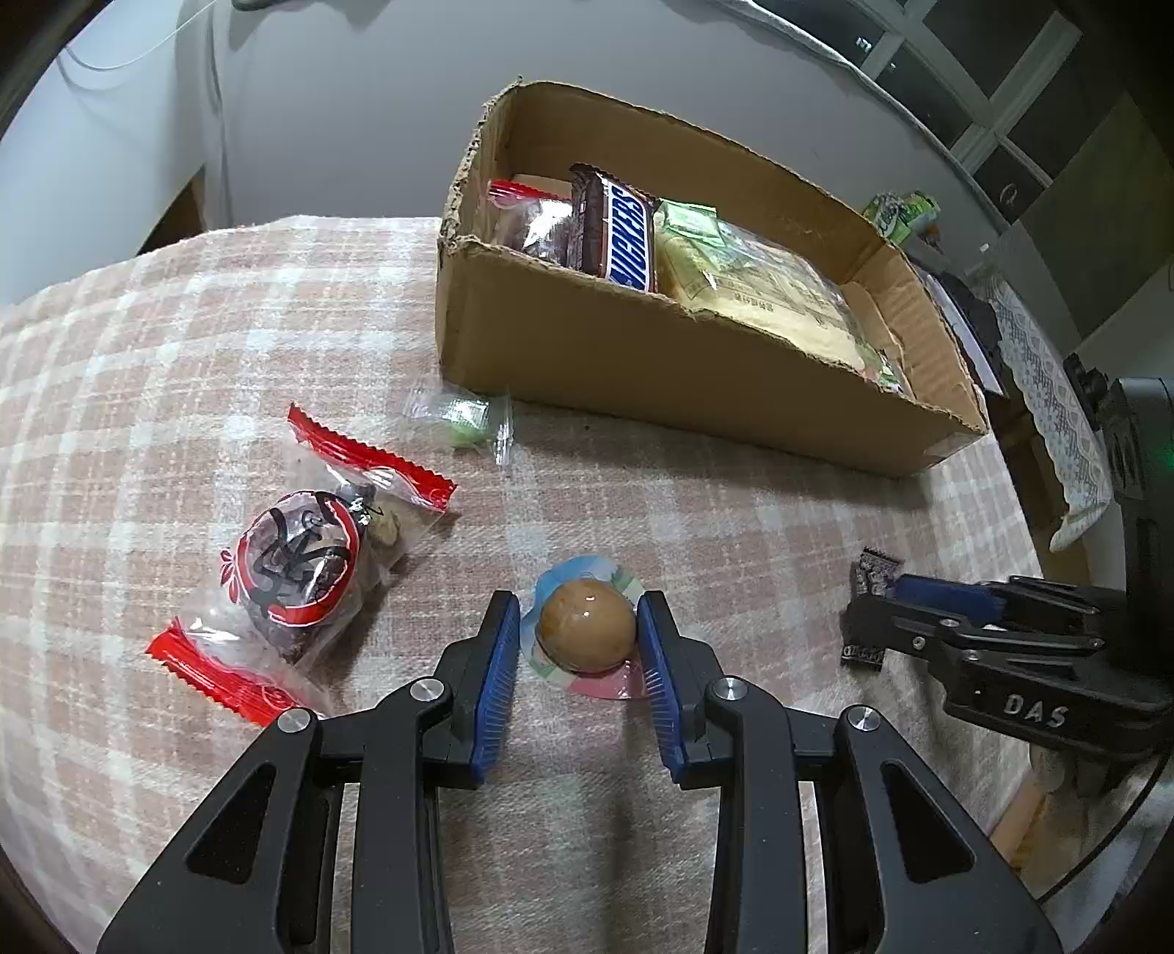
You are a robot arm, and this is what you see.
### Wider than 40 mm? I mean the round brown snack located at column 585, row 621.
no

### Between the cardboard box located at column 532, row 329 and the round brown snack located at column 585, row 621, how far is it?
roughly 80 mm

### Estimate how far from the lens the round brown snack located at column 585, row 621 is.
roughly 117 mm

